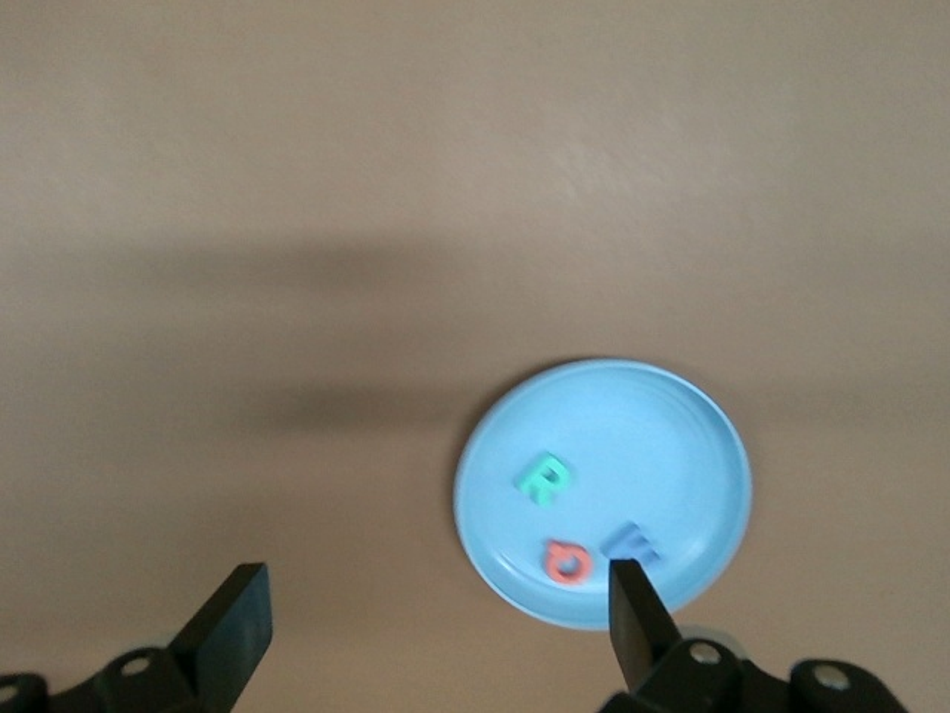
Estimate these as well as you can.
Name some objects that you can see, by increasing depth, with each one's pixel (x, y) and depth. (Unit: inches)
- green letter: [548, 477], 15.6 in
- blue plate: [582, 465], 15.7 in
- red letter: [564, 563], 16.2 in

